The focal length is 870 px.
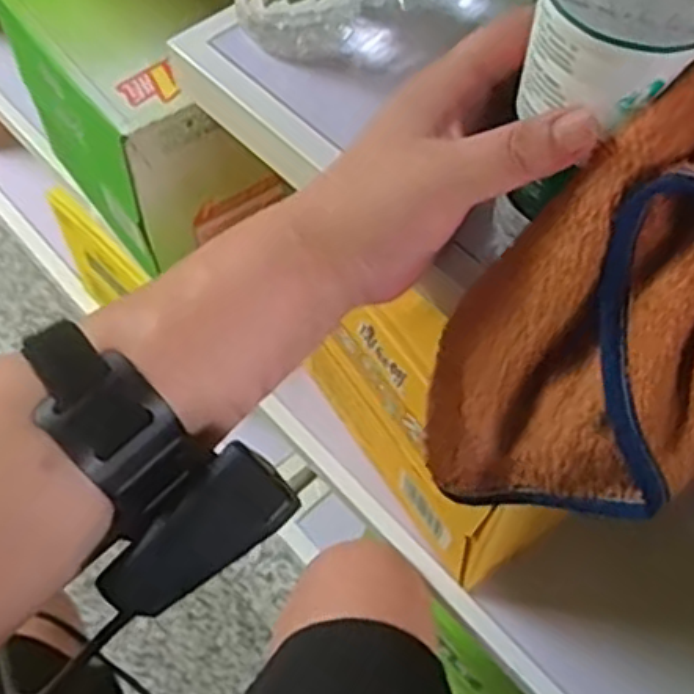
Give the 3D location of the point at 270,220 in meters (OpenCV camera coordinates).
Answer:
(-0.029, -0.048, 0.333)

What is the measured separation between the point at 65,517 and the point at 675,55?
0.817 feet

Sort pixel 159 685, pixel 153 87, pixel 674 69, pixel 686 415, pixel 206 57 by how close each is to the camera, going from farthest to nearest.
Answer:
pixel 159 685
pixel 153 87
pixel 206 57
pixel 686 415
pixel 674 69

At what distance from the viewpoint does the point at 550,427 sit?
338 mm

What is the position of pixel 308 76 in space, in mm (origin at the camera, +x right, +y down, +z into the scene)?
(-20, -142, 457)

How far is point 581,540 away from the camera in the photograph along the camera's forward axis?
85.2 cm

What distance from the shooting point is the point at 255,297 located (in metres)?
0.323

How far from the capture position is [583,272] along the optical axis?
0.303 m

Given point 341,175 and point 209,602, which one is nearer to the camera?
point 341,175

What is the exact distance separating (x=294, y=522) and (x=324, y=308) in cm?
86.7

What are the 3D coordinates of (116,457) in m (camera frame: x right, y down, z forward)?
(-0.079, 0.038, 0.306)

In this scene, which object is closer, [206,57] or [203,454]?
[203,454]

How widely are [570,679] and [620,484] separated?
0.566 m

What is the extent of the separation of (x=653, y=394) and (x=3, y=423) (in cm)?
22.0

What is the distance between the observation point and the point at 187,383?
1.038 feet

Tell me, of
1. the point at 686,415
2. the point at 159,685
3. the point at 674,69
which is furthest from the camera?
the point at 159,685

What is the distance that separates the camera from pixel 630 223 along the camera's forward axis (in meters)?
0.288

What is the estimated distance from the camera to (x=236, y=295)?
0.323 m

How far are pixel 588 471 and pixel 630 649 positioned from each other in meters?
0.537

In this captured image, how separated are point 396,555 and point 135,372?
16.43 inches

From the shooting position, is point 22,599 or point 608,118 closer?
point 608,118

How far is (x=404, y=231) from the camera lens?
1.030 ft

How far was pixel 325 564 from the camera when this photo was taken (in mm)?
700
